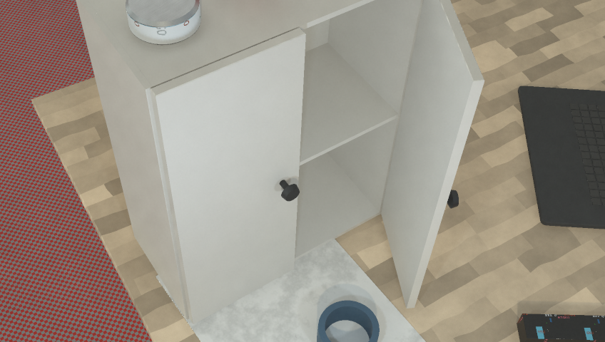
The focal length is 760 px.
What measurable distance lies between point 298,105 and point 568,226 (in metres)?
0.667

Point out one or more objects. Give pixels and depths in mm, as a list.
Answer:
- can (163,20): 855 mm

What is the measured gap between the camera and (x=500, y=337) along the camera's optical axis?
1.256m

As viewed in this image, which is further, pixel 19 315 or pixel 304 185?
pixel 19 315

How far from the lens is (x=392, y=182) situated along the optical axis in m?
1.286

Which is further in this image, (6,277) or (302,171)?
(6,277)

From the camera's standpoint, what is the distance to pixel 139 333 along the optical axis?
1977 mm

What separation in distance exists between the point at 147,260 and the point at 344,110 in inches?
17.43

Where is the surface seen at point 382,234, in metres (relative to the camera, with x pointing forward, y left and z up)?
(1.377, -0.144, -0.116)

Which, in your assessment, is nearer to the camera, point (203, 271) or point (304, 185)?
point (203, 271)

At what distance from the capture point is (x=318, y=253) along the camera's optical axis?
1.343m

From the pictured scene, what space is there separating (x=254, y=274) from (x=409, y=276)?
9.97 inches

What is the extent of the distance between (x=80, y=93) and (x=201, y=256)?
2.040 feet

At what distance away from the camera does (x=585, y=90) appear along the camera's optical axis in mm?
1612

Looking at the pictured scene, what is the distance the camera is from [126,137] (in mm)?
1034

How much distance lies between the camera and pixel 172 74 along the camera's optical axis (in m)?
0.851

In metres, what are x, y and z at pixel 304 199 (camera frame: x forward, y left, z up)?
(1.407, -0.005, -0.052)

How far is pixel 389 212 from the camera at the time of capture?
1.334 meters
